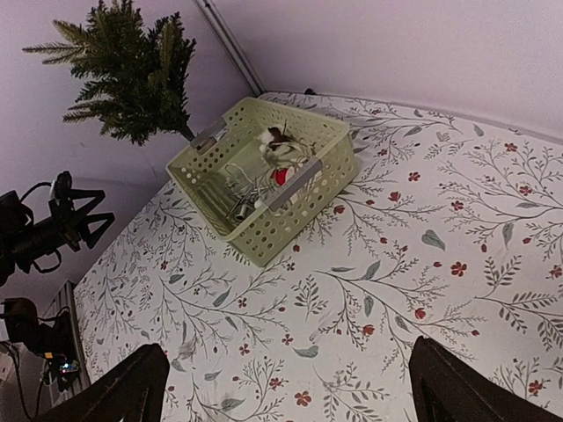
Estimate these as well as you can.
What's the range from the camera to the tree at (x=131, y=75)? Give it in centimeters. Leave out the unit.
40.1
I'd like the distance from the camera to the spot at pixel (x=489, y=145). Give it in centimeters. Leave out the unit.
33.2
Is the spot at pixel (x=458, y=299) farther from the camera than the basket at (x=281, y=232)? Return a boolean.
false
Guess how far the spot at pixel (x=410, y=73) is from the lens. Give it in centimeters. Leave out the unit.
42.8
